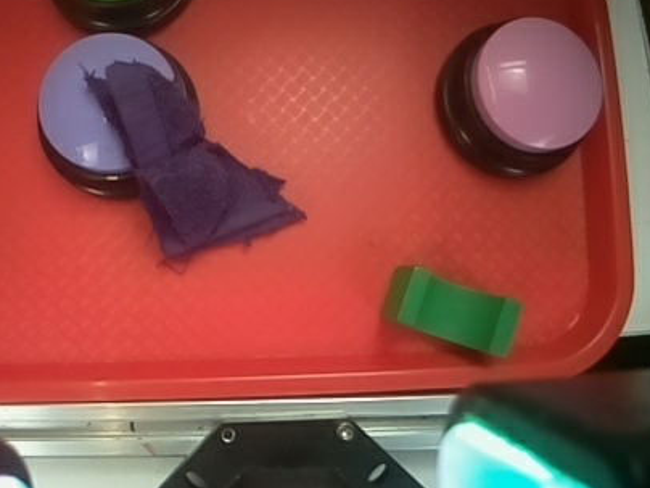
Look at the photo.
the tray @ [399, 126] range from camera: 12.4 in
Euclidean distance the tray @ [399, 126] to the spot at pixel [584, 84]: 3.8 in
distance the spot at pixel [430, 115] to the spot at pixel [171, 435]: 9.1 in
the spot at pixel [584, 84] observed depth: 11.7 in
Distance (the spot at pixel [475, 68], the spot at pixel [282, 250]): 5.5 in
closest to lens, the spot at pixel [436, 165] or the spot at pixel [108, 405]: the spot at pixel [108, 405]
